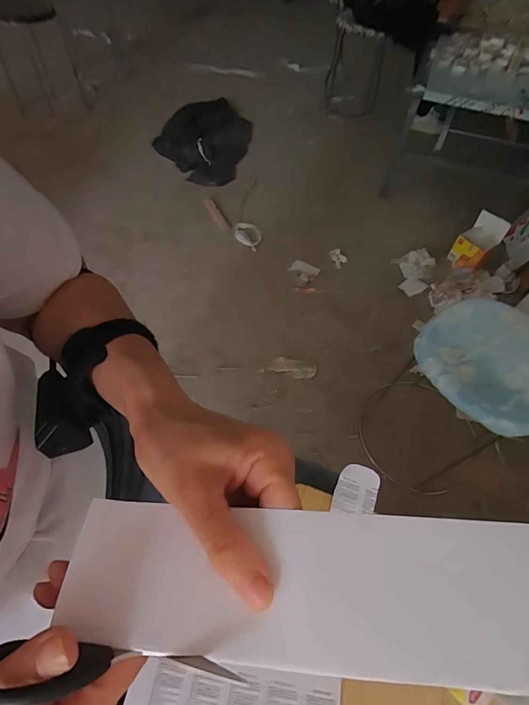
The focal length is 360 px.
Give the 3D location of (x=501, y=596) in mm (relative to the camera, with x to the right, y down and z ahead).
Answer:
(100, 103, 153)

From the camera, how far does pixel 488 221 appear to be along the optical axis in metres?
1.268

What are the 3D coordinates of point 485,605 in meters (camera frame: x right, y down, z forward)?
(0.093, 0.106, 0.152)

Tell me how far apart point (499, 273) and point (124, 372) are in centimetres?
146.8

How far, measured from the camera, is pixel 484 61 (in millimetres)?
1251

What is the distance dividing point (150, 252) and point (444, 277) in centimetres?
110.2

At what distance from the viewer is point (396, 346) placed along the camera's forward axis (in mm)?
1192

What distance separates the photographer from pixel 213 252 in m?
1.434

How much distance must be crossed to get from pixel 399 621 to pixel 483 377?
25.47 inches

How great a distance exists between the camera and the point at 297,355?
118.9 cm

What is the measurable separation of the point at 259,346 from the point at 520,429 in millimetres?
795

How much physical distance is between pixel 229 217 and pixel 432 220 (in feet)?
2.864

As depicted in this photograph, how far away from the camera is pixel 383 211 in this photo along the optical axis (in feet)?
4.671

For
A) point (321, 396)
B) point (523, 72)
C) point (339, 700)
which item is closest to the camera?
point (339, 700)

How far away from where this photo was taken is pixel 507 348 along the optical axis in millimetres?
716

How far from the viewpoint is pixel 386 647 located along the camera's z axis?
0.146 metres

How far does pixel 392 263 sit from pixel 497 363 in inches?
29.00

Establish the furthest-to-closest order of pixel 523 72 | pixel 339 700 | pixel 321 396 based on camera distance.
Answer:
pixel 523 72
pixel 321 396
pixel 339 700

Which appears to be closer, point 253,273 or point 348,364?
point 348,364

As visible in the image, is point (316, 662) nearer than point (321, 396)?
Yes

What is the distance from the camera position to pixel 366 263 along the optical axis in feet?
4.340

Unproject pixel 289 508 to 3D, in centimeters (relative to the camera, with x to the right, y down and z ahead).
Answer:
(1.2, 7.4, 17.2)
